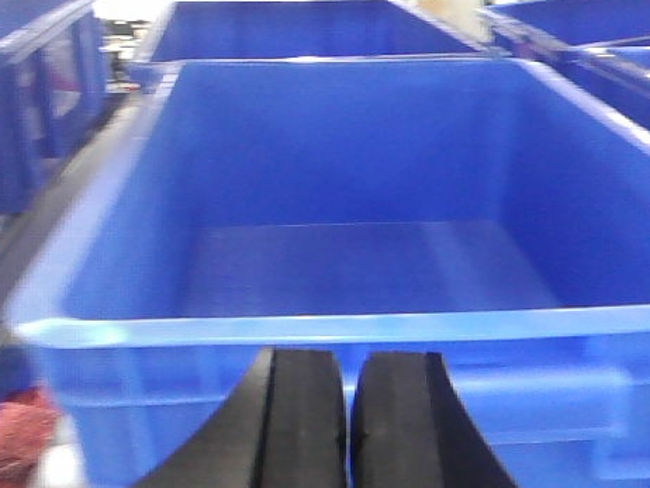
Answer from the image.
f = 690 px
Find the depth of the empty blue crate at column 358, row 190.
66 cm.
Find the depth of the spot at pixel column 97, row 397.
24 cm.
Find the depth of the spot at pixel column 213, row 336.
23 cm.
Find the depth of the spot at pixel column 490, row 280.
58 cm.
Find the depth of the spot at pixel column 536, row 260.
58 cm.
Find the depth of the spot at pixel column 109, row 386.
24 cm.
